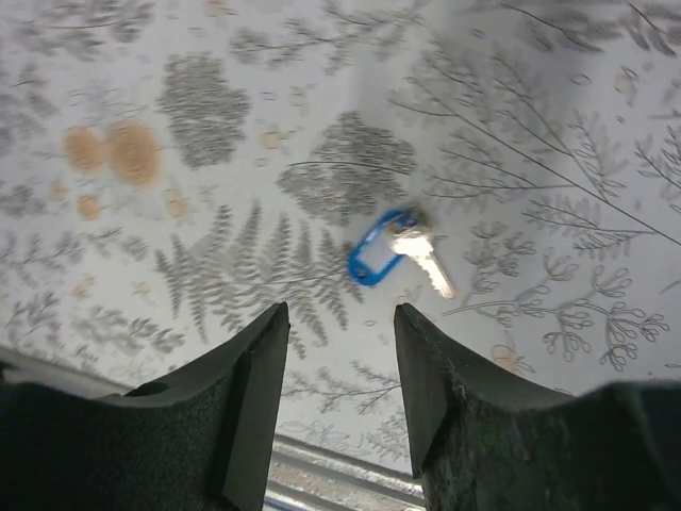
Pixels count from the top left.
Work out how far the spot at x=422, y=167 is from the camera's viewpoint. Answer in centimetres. 20.4
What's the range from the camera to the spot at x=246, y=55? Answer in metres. 0.215
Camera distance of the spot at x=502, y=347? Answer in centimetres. 21.9
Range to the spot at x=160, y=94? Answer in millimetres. 238
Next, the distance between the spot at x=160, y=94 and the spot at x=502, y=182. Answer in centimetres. 19.5
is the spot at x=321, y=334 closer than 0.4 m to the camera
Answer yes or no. Yes
